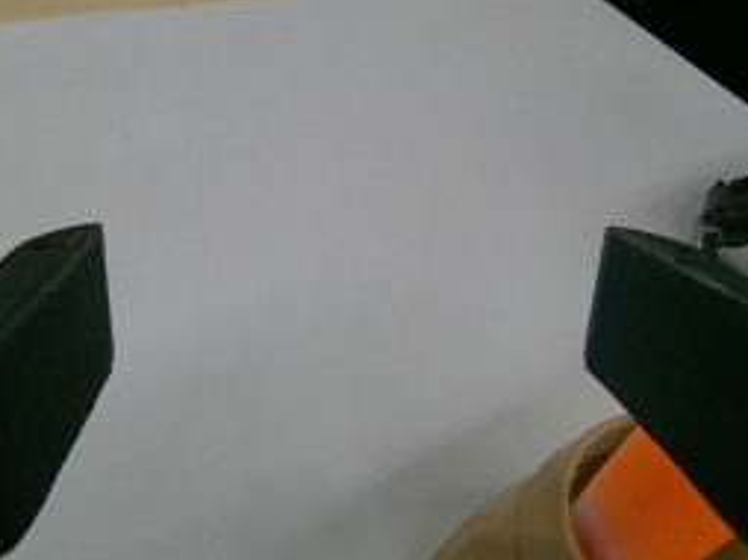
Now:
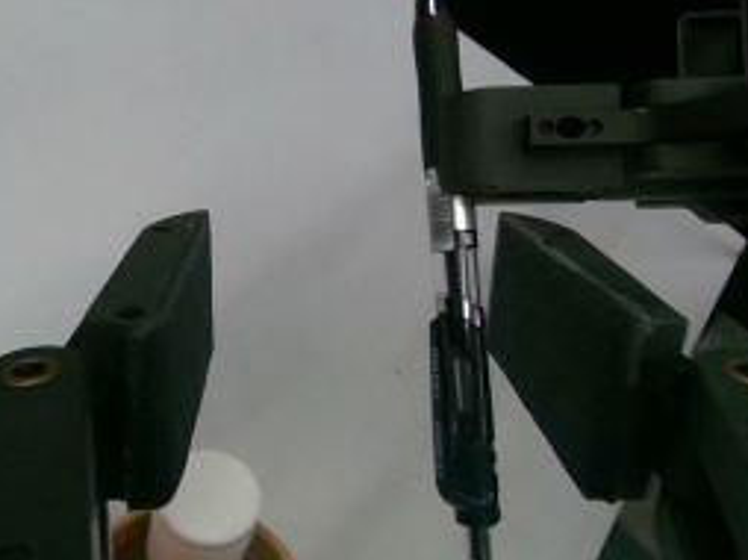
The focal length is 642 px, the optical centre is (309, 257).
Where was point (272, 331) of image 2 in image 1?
hidden
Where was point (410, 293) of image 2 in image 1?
out of view
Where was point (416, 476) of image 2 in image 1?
out of view
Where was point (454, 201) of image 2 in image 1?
moved
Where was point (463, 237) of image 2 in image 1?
moved
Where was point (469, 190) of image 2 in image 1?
moved
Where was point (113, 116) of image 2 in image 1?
[475, 134]
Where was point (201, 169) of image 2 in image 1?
[553, 192]
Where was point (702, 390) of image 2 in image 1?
on the gripper
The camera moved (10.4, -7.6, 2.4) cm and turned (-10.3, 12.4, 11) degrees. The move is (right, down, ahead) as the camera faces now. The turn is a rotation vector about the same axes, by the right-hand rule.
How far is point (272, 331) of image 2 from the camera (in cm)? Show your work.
Same point in image 1: hidden, so can't triangulate
Depth ≈ 31.0 cm
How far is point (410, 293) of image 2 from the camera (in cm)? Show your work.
Same point in image 1: out of view, so can't triangulate
Depth ≈ 34.7 cm
